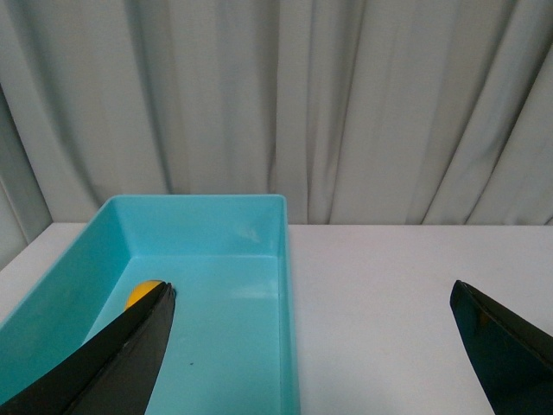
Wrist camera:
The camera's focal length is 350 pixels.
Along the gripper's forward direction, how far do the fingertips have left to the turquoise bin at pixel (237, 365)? 15.0 centimeters
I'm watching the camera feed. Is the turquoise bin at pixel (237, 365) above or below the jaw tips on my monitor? below
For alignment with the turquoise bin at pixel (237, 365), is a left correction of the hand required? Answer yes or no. yes
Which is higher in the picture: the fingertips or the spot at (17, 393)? the fingertips
